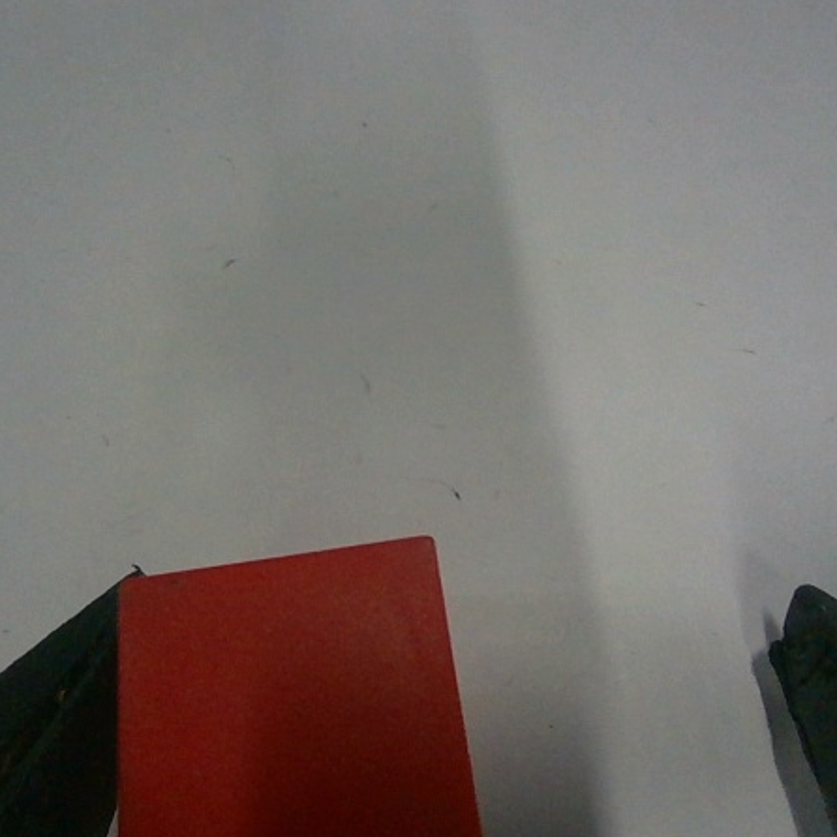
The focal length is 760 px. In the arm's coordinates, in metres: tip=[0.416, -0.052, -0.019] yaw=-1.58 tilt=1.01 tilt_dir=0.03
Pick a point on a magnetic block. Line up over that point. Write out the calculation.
Magnetic block: pixel (286, 708)
Where the gripper would land: (469, 617)
Offset right in the image ~ -0.019 m
Offset up in the image ~ -0.017 m
Image right, in the arm's axes = (cos(yaw), sin(yaw)) = (cos(-1.58), sin(-1.58)) = (-0.009, -1.000)
Image up, in the arm's axes = (-sin(yaw), cos(yaw)) = (1.000, -0.009)
Move = offset right * image right + offset up * image up = -0.019 * (-0.009, -1.000) + (-0.017) * (1.000, -0.009) = (-0.017, 0.019) m
Target = tip + move = (0.416, -0.052) + (-0.017, 0.019) = (0.399, -0.033) m
Distance to move = sqrt((-0.017)**2 + 0.019**2) = 0.025 m
Lined up to begin with (within 0.02 m)? 0.025 >= 0.02, so no
